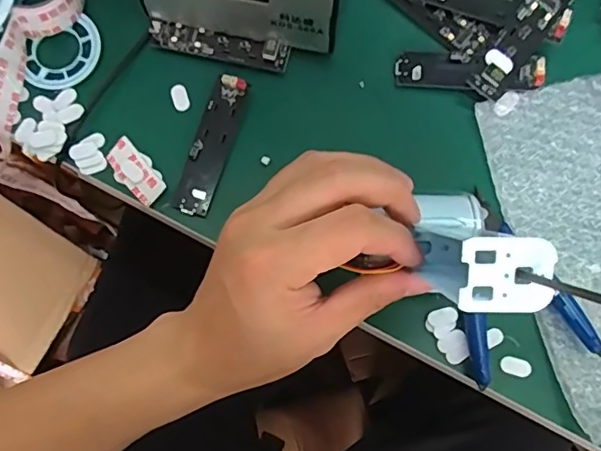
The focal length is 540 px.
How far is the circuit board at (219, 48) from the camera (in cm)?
35.7
